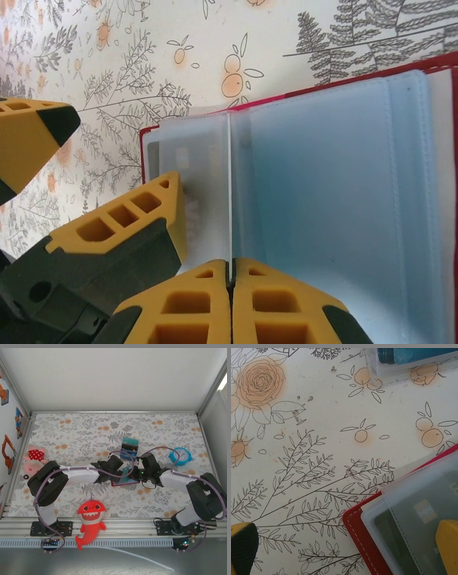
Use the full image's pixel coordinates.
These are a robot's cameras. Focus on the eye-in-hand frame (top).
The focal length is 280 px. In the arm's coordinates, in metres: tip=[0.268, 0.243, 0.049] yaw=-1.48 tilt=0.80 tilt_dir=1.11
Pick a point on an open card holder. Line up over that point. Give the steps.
Open card holder: pixel (343, 200)
Spot straight below the gripper: (279, 250)
Offset right in the picture ≈ 0.026 m
Offset up in the picture ≈ 0.024 m
Picture right, in the arm's axes = (cos(yaw), sin(yaw)) = (cos(-1.48), sin(-1.48)) = (0.091, -0.996)
Picture up, in the arm's axes = (-sin(yaw), cos(yaw)) = (0.996, 0.091)
Move = offset right × picture right + offset up × picture up = 0.026 × (0.091, -0.996) + 0.024 × (0.996, 0.091) = (0.026, -0.024) m
Goal = tip + move = (0.268, 0.243) + (0.026, -0.024) = (0.294, 0.219) m
Distance to move = √(0.026² + (-0.024)²) = 0.035 m
Lined up before moving (within 0.02 m)? 0.035 ≥ 0.02, so no
